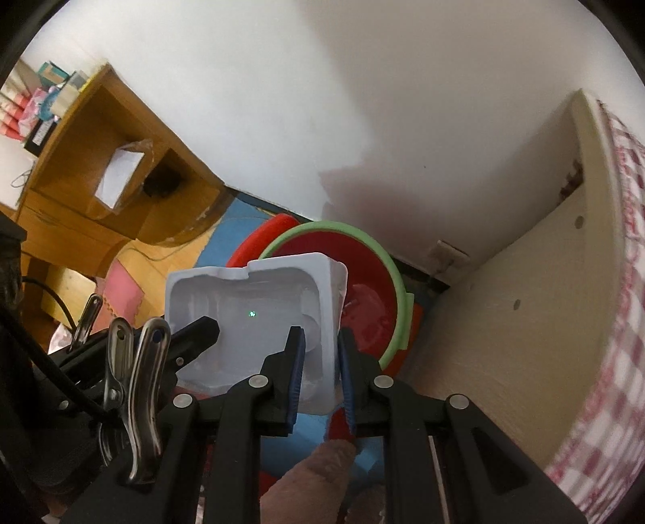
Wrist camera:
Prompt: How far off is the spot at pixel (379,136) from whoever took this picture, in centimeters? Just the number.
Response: 27.6

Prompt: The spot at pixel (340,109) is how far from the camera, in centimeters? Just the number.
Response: 25.9

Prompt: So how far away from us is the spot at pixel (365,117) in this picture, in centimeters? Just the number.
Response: 25.4

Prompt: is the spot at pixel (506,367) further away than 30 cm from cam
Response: No.

